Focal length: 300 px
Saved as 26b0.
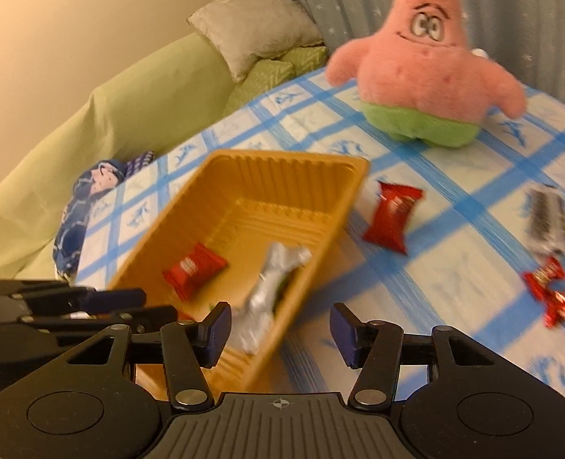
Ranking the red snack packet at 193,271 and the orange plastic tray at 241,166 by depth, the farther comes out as the orange plastic tray.
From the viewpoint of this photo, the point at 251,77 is 103.1 cm away.
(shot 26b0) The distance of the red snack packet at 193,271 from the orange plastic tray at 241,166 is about 13.9 cm.
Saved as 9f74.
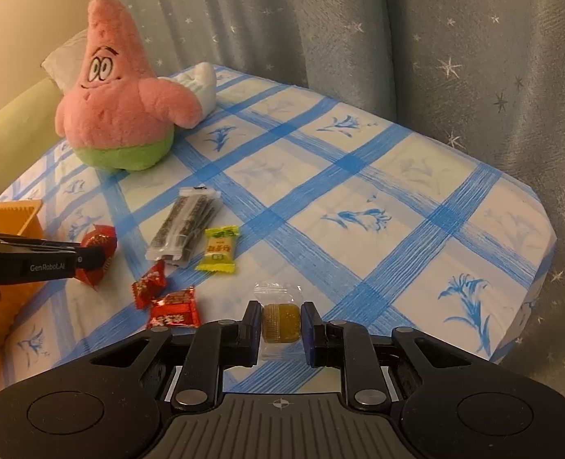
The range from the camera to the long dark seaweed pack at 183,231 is 25.3 cm.
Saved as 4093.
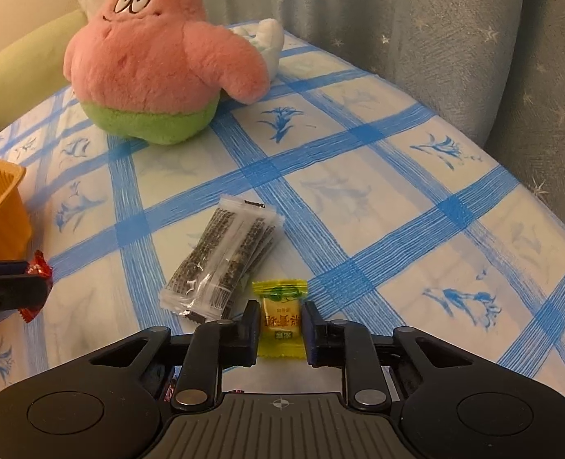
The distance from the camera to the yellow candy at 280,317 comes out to 14.3 cm.
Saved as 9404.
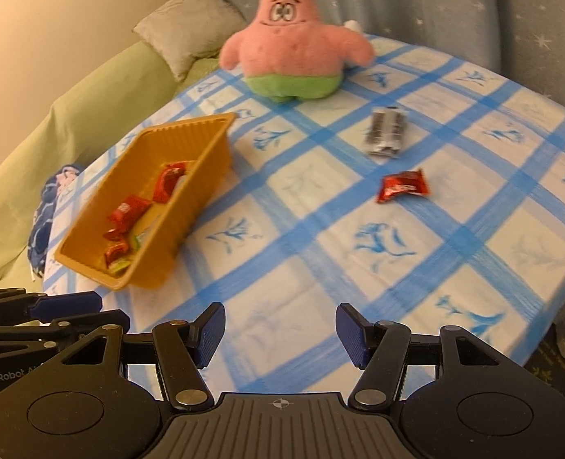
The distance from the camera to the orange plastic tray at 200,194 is 37.0 cm.
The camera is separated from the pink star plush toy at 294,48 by 36.9 cm.
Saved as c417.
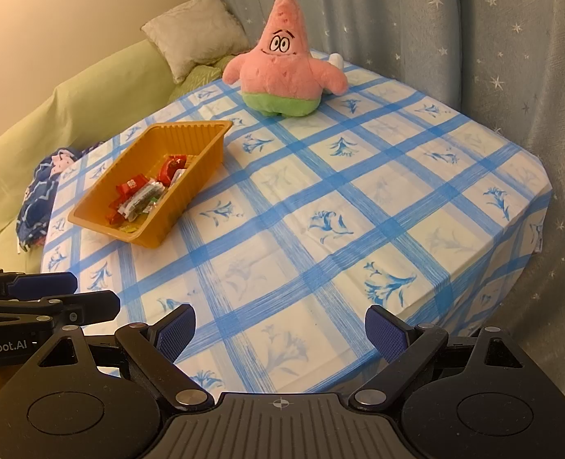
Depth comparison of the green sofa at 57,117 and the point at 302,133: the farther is the green sofa at 57,117.
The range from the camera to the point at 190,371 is 29.6 cm.
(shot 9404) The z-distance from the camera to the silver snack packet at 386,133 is 32.3 cm.
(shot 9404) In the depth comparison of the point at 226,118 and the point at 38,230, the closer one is the point at 226,118.
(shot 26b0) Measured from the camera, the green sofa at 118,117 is 114.4 cm away.
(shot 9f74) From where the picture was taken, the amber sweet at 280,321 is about 13.6 cm away.
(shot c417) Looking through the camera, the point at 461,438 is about 3.9 cm away.
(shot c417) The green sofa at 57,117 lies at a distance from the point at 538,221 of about 186.4 cm.
